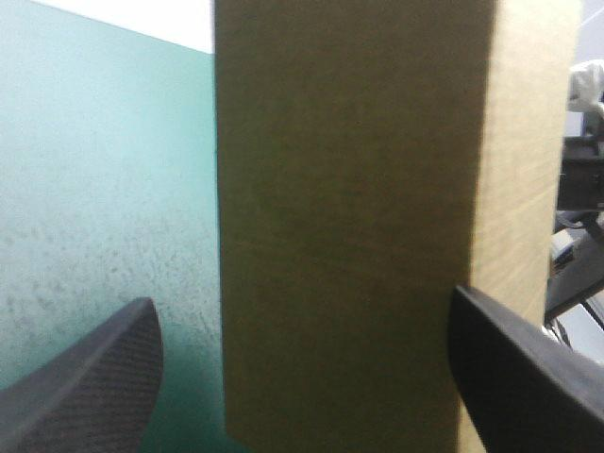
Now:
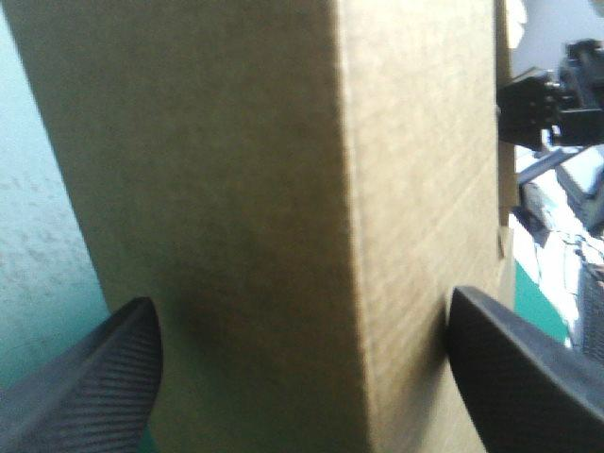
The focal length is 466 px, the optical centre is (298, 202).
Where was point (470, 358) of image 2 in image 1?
on the gripper
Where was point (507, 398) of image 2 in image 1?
on the gripper
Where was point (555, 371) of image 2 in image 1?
on the gripper
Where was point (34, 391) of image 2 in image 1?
on the gripper
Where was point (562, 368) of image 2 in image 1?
on the gripper
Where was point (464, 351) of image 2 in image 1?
on the gripper
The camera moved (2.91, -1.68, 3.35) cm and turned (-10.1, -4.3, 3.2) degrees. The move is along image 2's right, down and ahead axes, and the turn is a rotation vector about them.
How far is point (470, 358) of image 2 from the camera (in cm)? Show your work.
Match in image 1: it moves with the camera, so can't triangulate
Depth ≈ 10.6 cm
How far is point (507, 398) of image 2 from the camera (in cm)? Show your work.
Match in image 1: it moves with the camera, so can't triangulate
Depth ≈ 9.1 cm
